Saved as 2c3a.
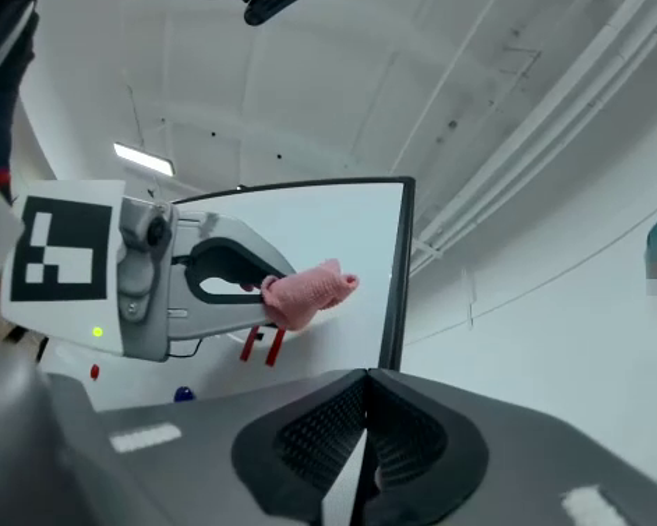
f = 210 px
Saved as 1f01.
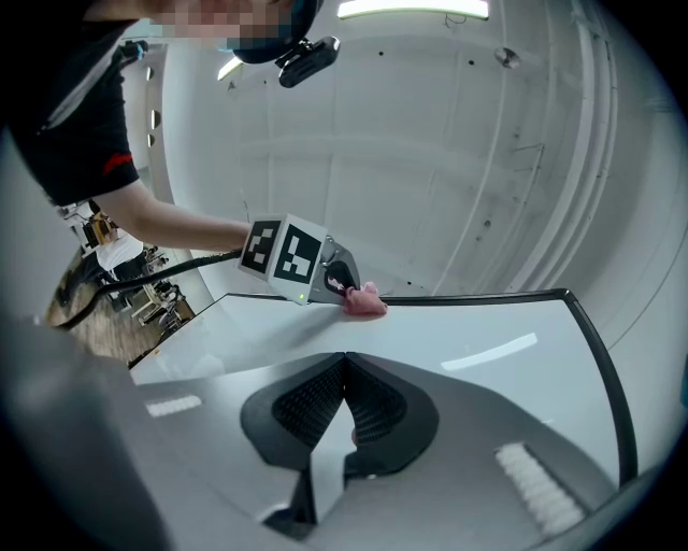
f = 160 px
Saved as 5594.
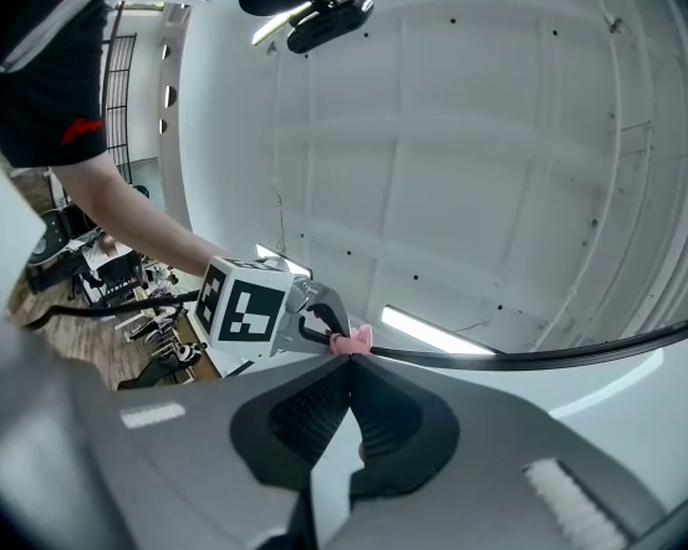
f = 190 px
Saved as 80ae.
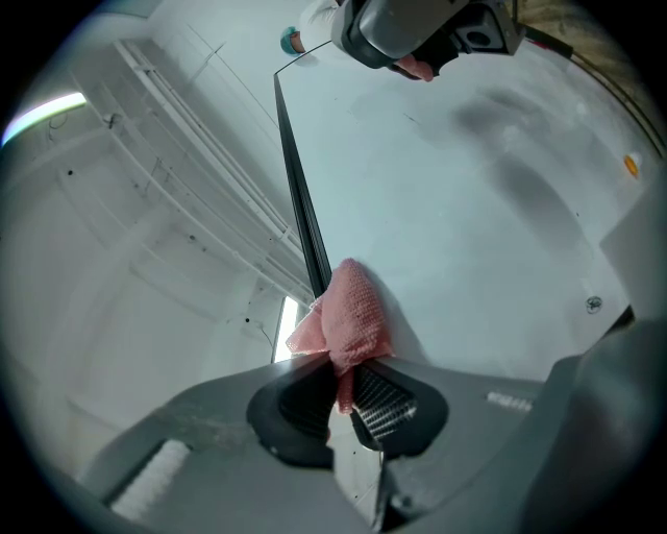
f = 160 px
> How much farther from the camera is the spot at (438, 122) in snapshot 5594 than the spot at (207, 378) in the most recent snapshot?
0.25 m
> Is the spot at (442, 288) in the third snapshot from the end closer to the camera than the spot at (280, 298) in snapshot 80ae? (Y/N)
Y
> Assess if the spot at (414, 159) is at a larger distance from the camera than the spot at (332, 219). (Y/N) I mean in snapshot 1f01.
N
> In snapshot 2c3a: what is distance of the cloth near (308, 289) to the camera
0.15 m
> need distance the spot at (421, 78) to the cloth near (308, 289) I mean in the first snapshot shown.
2.32 m
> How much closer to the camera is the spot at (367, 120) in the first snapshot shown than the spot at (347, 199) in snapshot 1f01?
0.33 m
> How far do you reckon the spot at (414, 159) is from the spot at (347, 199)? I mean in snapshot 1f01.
1.06 m
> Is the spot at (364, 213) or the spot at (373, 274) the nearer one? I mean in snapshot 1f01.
the spot at (364, 213)
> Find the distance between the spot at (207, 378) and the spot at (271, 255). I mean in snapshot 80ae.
1.89 m
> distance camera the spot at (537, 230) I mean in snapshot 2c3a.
1.05 m
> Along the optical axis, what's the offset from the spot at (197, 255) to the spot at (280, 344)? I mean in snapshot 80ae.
-0.35 m
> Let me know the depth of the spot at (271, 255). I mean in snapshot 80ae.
2.42 m
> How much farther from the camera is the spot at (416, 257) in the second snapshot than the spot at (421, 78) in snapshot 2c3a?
0.71 m
